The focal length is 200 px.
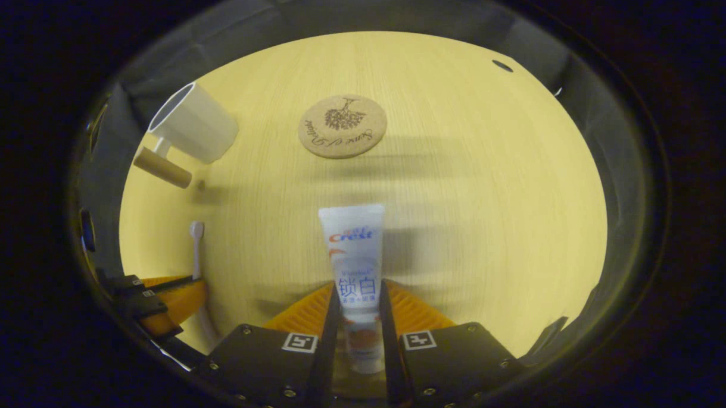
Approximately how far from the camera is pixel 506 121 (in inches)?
7.03

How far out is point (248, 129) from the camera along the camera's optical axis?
0.196 metres

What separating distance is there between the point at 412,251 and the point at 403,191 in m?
0.058

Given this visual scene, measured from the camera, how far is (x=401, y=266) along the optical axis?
14.8 centimetres

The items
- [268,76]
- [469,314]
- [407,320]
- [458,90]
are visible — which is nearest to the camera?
[407,320]

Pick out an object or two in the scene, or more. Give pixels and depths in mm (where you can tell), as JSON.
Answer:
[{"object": "toothpaste", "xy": [354, 266]}, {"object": "cup", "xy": [193, 132]}, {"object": "coaster", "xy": [342, 126], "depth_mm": 186}]

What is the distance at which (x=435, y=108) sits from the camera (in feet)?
0.615

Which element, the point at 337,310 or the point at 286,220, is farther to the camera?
the point at 286,220

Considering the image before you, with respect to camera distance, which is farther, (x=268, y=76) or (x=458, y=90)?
(x=268, y=76)

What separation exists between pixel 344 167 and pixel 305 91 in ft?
0.486

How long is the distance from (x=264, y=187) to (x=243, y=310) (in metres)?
0.150

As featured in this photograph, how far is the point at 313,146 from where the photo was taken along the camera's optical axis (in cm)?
18.0

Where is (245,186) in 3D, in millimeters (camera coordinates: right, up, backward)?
(-123, 21, -175)

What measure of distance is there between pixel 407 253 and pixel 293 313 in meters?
0.101

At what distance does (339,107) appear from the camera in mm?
192

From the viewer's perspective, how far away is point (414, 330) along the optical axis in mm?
77

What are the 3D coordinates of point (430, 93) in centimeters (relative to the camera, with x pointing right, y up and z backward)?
(8.7, 16.0, -19.5)

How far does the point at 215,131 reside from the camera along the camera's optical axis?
0.507ft
